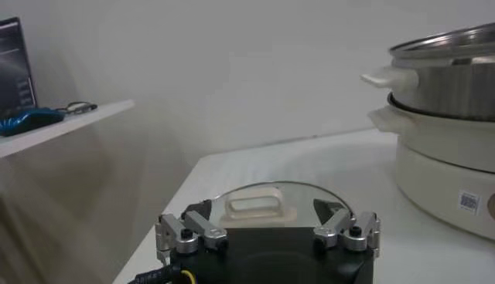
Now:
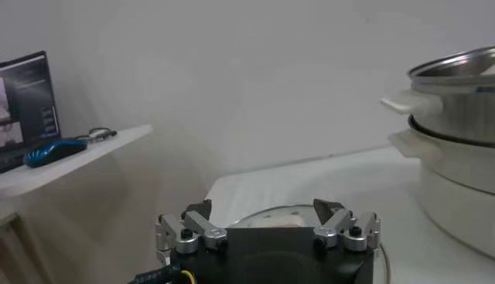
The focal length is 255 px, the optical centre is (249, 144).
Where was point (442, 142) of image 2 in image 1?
[417, 116]
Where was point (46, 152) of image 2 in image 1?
[18, 121]
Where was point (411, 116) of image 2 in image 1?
[391, 94]
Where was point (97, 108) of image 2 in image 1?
[78, 82]
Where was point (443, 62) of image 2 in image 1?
[425, 42]
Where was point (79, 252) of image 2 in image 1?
[61, 230]
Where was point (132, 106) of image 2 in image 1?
[115, 80]
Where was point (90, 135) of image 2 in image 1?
[68, 108]
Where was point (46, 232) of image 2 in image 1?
[26, 209]
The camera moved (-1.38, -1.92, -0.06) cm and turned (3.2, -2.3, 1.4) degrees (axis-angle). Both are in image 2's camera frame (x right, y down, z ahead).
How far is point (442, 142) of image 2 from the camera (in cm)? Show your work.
In image 1: (417, 116)
Lens distortion: small
With the camera's turn undone = (417, 116) rotated by (-3.2, 2.3, -1.4) degrees = (431, 125)
Shift in y = 125 - 142 = -17 px
Pixels from centre = 125 - 144 = -19 px
Depth = (focal length * move down - pixels from centre * move ahead) / shift = (255 * (-1.92) - (-19) * (-0.06)) / (-17) = (-489.6 - 1.14) / (-17) = -490.74 / (-17) = 28.9 cm
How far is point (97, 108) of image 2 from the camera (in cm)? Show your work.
In image 1: (78, 82)
Lens distortion: small
With the camera's turn undone = (78, 82) rotated by (-3.2, 2.3, -1.4) degrees = (93, 102)
Shift in y = 102 - 108 = -6 px, too small to triangulate
Depth: about 77.3 cm
